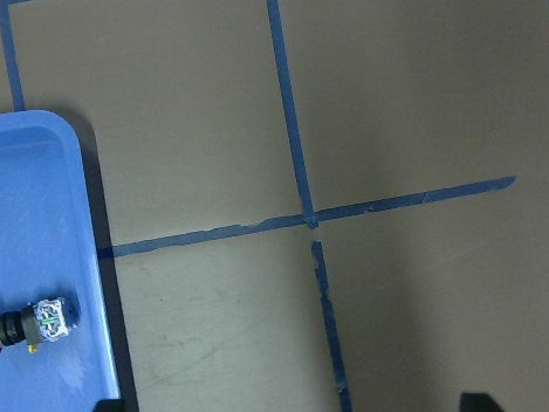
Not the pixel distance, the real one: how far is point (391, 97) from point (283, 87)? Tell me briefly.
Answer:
9.5 cm or so.
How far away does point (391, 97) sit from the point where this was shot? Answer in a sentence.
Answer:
Point (391, 97) sits about 48.6 cm away.
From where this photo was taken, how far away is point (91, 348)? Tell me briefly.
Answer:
Looks like 48.6 cm.
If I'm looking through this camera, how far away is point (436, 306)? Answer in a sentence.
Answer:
That's 49.5 cm.
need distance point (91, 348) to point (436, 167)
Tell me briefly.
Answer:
approx 35.0 cm
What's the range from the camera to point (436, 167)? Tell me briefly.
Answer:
Depth: 49.0 cm.
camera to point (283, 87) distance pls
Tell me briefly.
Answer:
Roughly 48.3 cm.
